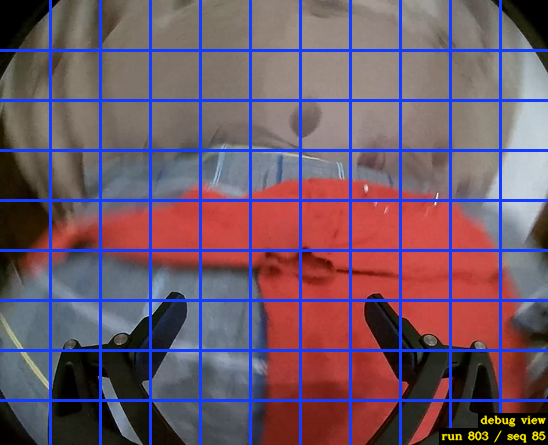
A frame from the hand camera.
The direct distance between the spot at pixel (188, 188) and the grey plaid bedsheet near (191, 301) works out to 0.188 metres.
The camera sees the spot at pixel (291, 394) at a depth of 0.116 metres.
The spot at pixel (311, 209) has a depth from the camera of 0.259 metres.
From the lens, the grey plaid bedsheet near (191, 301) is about 0.173 metres away.
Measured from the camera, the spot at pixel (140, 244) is 0.193 metres away.
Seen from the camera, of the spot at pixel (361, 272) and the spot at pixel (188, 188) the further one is the spot at pixel (188, 188).
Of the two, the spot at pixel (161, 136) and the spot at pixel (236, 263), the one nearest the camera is the spot at pixel (236, 263).
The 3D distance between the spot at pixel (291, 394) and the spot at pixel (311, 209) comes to 0.204 metres.
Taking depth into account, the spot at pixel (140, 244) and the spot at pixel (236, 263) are 0.110 metres apart.
